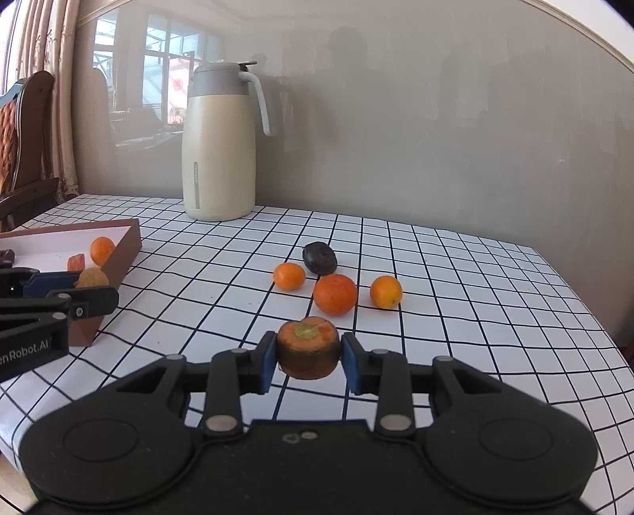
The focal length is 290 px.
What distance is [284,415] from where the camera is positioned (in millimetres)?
188

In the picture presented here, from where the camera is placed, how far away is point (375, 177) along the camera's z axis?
0.532 m

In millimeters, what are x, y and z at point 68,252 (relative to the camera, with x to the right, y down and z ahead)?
(-374, -27, 348)

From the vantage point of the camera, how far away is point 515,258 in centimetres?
44.1

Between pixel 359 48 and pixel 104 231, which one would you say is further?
pixel 359 48

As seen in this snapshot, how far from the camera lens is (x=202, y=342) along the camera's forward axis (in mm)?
243

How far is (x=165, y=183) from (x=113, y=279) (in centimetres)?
41.4

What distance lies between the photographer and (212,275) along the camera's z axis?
0.340 metres

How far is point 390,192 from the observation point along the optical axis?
0.539 metres

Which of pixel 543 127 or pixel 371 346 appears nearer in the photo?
pixel 371 346

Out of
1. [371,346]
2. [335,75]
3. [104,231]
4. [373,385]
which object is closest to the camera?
[373,385]

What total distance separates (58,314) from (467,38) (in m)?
0.662

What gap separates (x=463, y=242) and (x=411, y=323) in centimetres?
28.4

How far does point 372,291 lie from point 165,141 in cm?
57.1

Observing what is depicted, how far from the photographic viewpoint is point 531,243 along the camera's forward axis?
1.686ft

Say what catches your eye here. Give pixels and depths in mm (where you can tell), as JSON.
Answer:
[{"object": "carrot chunk", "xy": [308, 348], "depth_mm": 130}, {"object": "wooden chair", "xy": [23, 130]}, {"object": "dark fruit", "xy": [320, 258], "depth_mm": 344}]

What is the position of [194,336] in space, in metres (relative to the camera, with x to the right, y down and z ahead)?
(-0.103, 0.060, 0.248)

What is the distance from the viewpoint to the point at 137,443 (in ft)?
0.146
